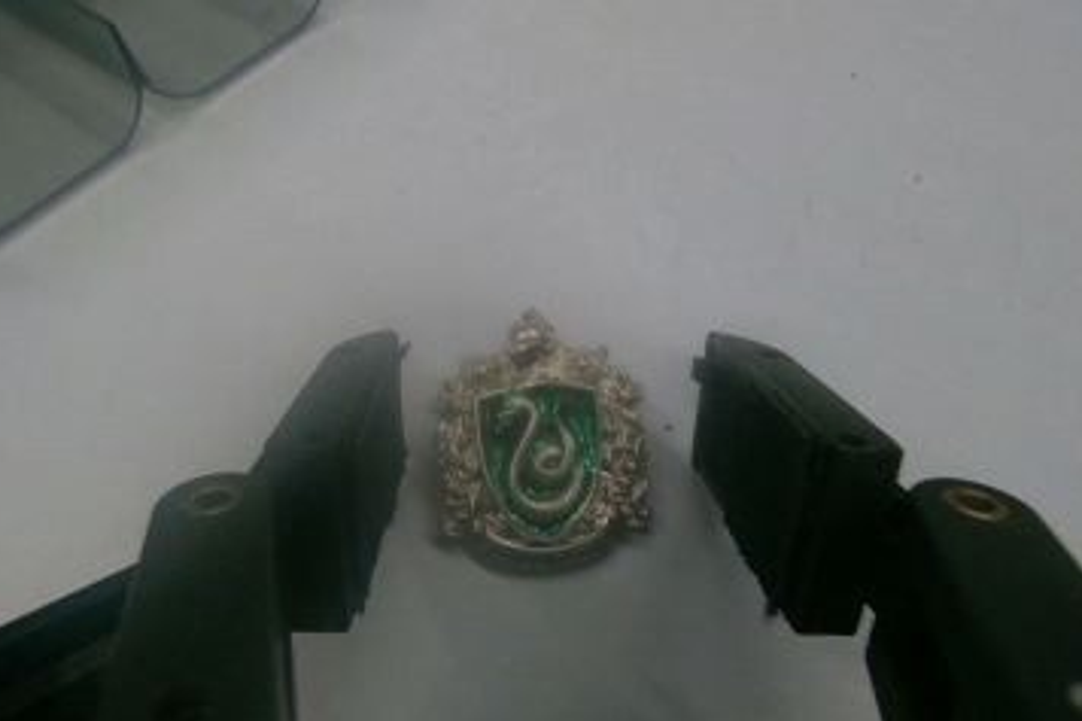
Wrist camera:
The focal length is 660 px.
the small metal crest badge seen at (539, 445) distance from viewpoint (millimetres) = 91
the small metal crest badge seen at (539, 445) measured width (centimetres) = 3.2
